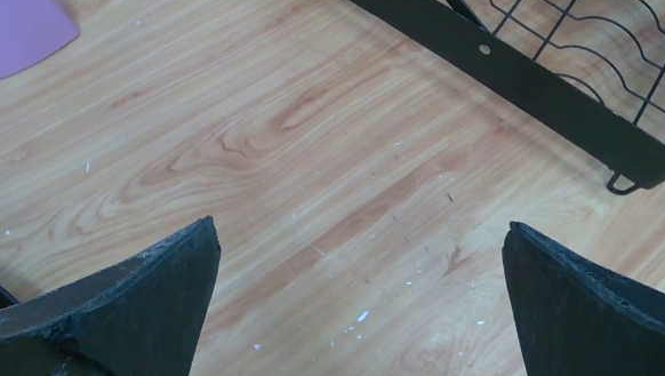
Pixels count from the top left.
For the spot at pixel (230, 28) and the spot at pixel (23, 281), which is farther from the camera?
the spot at pixel (230, 28)
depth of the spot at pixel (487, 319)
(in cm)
around 32.9 cm
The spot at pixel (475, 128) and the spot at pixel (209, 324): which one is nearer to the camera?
the spot at pixel (209, 324)
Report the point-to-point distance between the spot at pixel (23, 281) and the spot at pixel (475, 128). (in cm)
around 33.1 cm
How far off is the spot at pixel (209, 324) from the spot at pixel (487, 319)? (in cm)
around 18.3 cm
